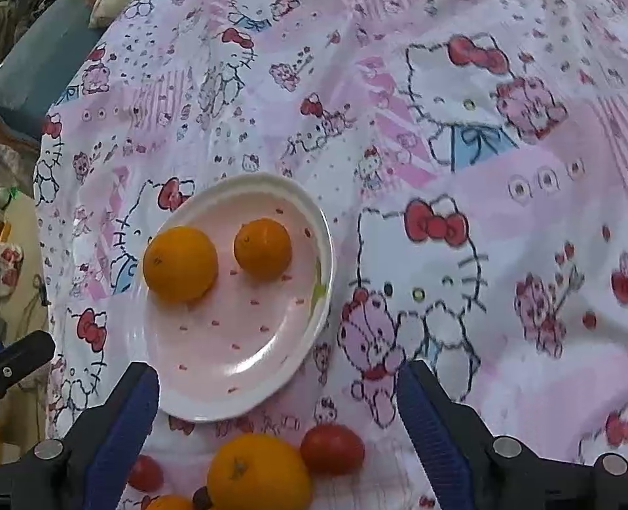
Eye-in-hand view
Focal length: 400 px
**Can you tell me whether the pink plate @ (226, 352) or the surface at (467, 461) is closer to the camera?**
Looking at the pink plate @ (226, 352) and the surface at (467, 461), the camera sits closer to the surface at (467, 461).

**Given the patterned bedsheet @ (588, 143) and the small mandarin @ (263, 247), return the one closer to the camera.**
From the camera's viewpoint, the closer of the patterned bedsheet @ (588, 143) and the small mandarin @ (263, 247) is the patterned bedsheet.

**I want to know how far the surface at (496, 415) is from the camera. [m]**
The camera sees the surface at (496, 415) at a depth of 0.191 meters.

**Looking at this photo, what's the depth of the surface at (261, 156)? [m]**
The camera sees the surface at (261, 156) at a depth of 0.353 meters.

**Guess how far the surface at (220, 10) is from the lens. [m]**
The surface at (220, 10) appears at a camera distance of 0.454 meters.

